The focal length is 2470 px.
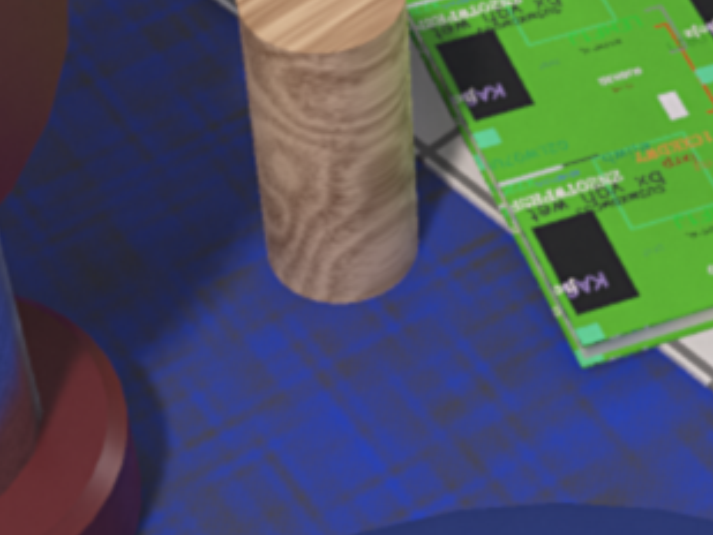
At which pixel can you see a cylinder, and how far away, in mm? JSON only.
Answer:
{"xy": [331, 116], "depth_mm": 578}

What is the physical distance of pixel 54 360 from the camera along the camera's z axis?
0.578m

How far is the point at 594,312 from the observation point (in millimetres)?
610

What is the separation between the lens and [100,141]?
0.671 m

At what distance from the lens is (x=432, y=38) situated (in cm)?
67.5
